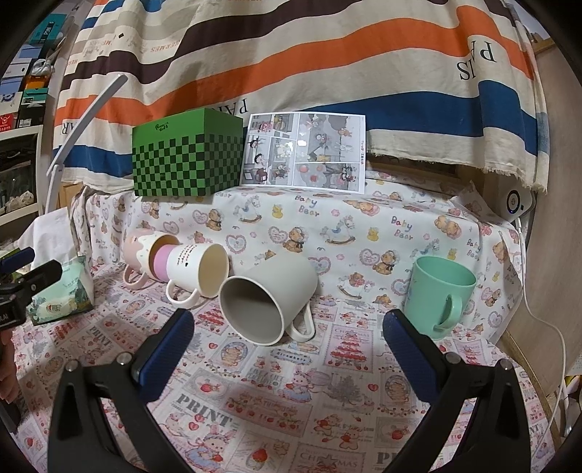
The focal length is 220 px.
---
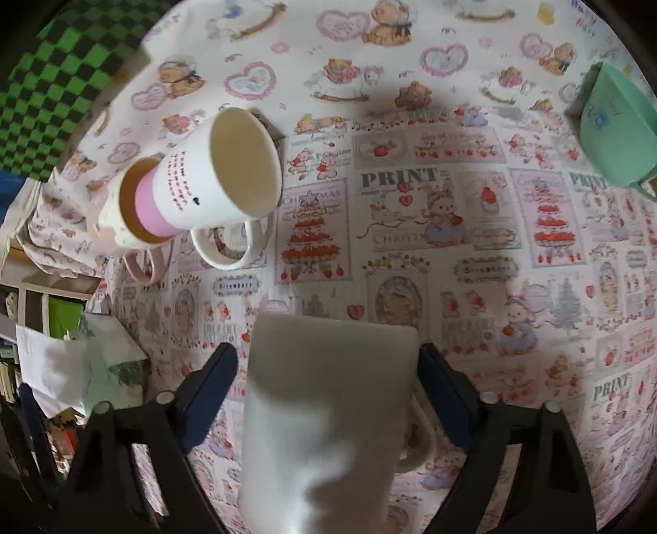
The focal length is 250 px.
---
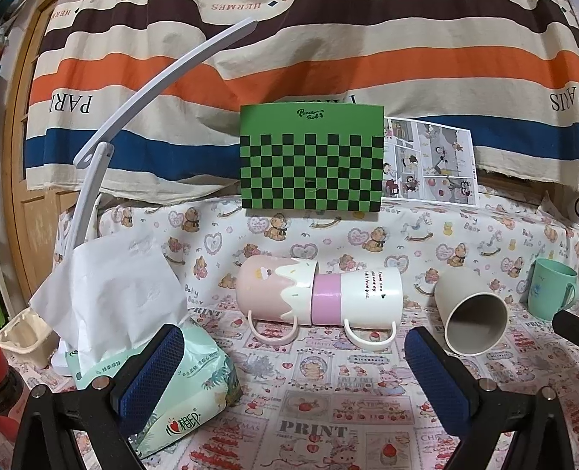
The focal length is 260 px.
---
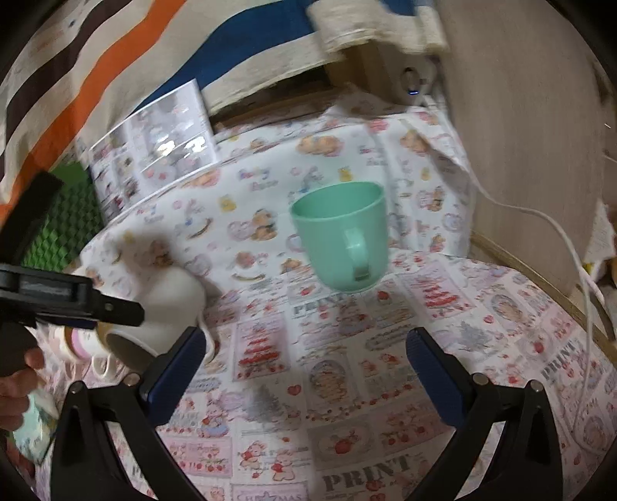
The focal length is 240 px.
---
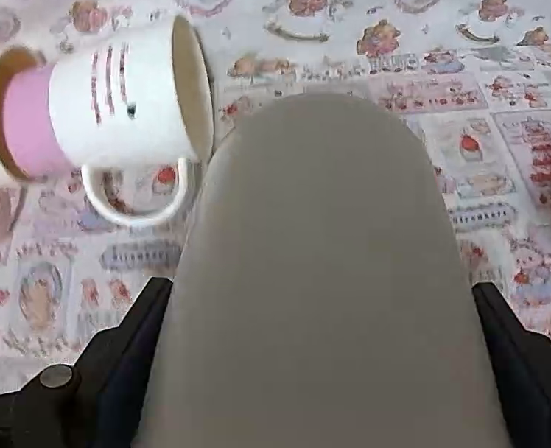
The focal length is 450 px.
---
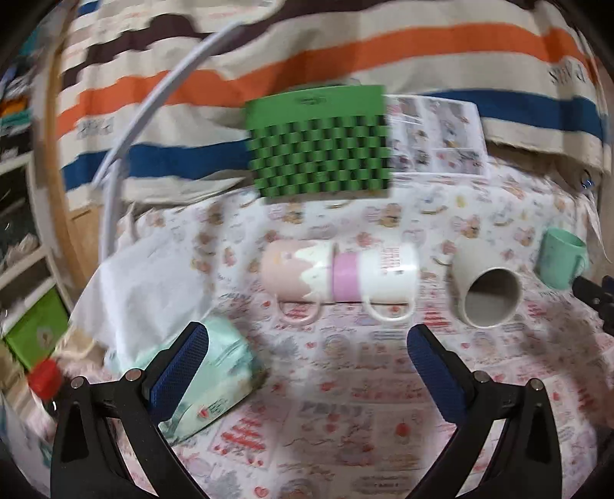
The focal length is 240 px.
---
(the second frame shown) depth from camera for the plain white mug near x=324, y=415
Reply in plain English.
In camera coordinates, the plain white mug near x=324, y=415 has a depth of 8.7 centimeters.
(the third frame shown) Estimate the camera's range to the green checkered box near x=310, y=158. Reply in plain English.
The distance from the camera to the green checkered box near x=310, y=158 is 29.9 centimeters.
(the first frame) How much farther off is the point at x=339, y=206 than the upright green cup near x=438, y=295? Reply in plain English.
Along the optical axis, the point at x=339, y=206 is offset behind the upright green cup near x=438, y=295 by 7.7 centimeters.
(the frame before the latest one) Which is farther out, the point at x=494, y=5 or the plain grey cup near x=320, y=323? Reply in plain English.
Of the point at x=494, y=5 and the plain grey cup near x=320, y=323, the one farther from the camera is the point at x=494, y=5.
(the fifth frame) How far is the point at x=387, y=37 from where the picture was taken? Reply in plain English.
Looking through the camera, the point at x=387, y=37 is about 27.2 centimeters away.
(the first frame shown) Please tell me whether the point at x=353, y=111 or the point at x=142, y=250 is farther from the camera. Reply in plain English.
Of the point at x=353, y=111 and the point at x=142, y=250, the one farther from the camera is the point at x=353, y=111.
